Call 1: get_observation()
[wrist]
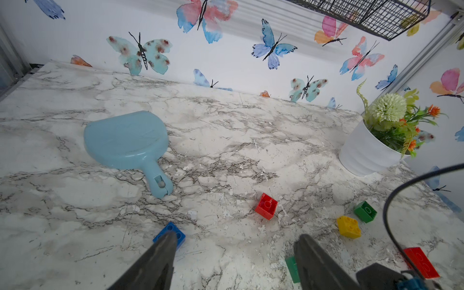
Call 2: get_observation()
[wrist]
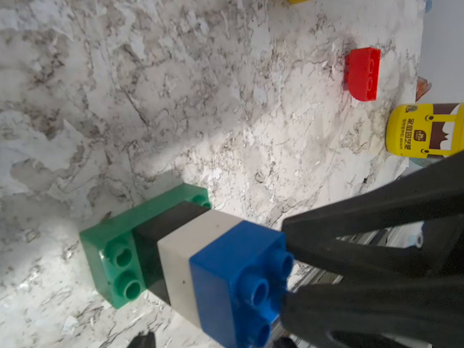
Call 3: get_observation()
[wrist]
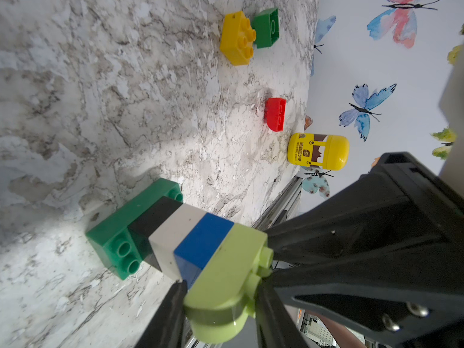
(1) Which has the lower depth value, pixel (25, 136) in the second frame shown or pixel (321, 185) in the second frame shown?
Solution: Of pixel (25, 136) in the second frame shown and pixel (321, 185) in the second frame shown, the one in front from the camera's view is pixel (25, 136) in the second frame shown.
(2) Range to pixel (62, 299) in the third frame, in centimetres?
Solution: Looking through the camera, pixel (62, 299) in the third frame is about 10.9 cm away.
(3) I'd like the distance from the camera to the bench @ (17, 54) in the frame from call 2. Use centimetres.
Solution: The z-distance from the camera to the bench @ (17, 54) in the frame from call 2 is 10.0 cm.
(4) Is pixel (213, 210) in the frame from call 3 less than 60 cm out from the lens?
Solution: Yes.
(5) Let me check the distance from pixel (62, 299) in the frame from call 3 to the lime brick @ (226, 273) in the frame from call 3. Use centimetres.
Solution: As the crow flies, pixel (62, 299) in the frame from call 3 to the lime brick @ (226, 273) in the frame from call 3 is 10.3 cm.
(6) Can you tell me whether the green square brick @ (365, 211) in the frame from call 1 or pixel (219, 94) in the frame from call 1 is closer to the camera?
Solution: Of the green square brick @ (365, 211) in the frame from call 1 and pixel (219, 94) in the frame from call 1, the lower depth value goes to the green square brick @ (365, 211) in the frame from call 1.
